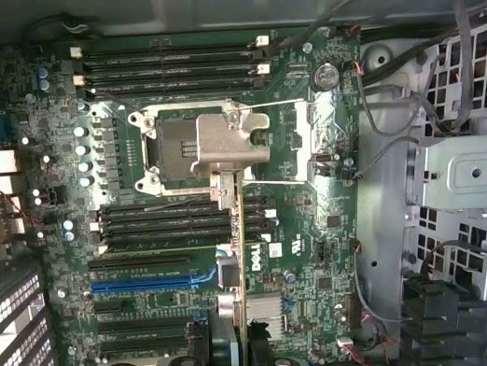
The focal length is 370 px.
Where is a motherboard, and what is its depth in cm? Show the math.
Position in the image: (158, 162)
Endpoints: (8, 214), (355, 194)
Apparent size = √((355 − 8)² + (214 − 194)²) = 348 px
True size ≈ 29.8 cm
Depth = focal length × true size / apparent size = 370 × 29.8 / 348 = 31.7 cm
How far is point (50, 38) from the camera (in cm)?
28.6
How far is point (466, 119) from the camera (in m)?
0.24
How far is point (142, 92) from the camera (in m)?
0.30
